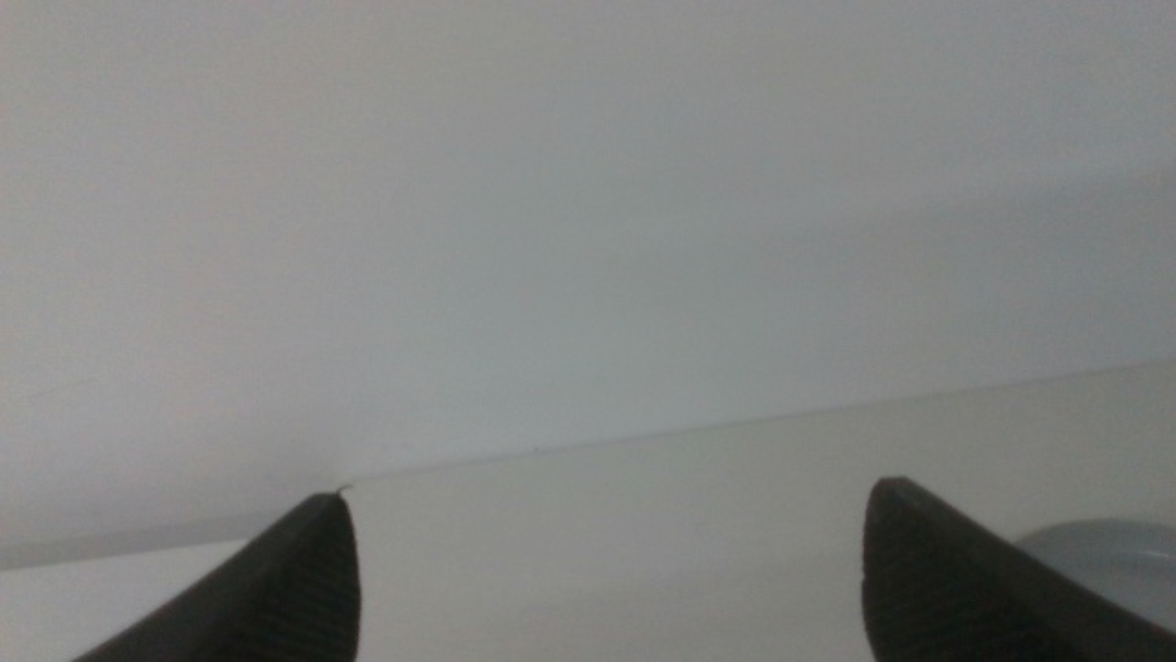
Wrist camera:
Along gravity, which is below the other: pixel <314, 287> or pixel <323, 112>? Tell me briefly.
Pixel <314, 287> is lower.
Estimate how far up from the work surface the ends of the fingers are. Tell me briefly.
I'd estimate 32.9 centimetres.
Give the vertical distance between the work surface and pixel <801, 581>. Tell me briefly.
It's 0.0 centimetres up.
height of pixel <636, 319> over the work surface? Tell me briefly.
It's 10.9 centimetres up.
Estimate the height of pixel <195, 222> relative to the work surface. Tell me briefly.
It's 24.3 centimetres up.
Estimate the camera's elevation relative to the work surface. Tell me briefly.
The camera is at 41.0 centimetres.
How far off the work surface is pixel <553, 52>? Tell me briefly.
Its height is 32.5 centimetres.
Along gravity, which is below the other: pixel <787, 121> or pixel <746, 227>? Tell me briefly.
It's pixel <746, 227>.
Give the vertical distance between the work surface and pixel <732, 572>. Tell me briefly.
Its height is 0.0 centimetres.
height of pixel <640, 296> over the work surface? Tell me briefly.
Its height is 12.9 centimetres.
